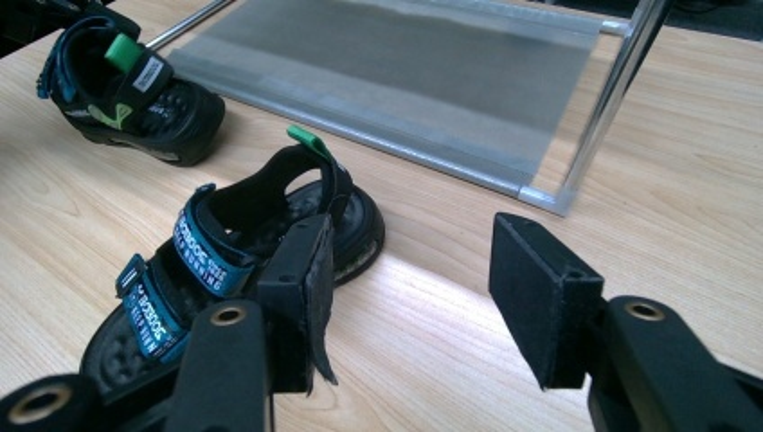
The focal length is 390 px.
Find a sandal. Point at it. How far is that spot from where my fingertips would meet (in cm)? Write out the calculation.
Where the fingertips would meet: at (411, 238), depth ≈ 11.2 cm
Sandal: at (202, 270), depth ≈ 17.9 cm
Forward = object depth - fingertip depth = 17.9 - 11.2 = 6.7 cm
Right of the fingertips ≈ -9.1 cm
Down from the fingertips ≈ 1.9 cm
Distance = √(forward² + right² + down²) = √(6.7² + (-9.1)² + 1.9²) = 11.5 cm
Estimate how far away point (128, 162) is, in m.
0.346
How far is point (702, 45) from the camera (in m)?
0.384
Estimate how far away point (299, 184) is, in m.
0.314
